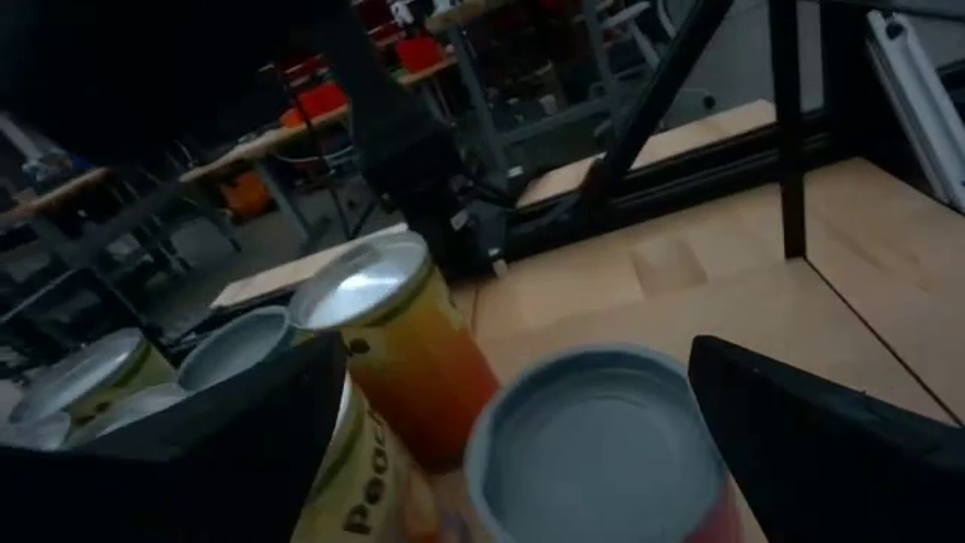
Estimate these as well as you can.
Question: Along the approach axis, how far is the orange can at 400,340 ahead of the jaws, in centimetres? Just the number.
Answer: 7.8

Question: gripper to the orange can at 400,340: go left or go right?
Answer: left

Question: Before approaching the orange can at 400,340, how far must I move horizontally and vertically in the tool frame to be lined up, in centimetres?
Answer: left: 4.4, down: 3.5

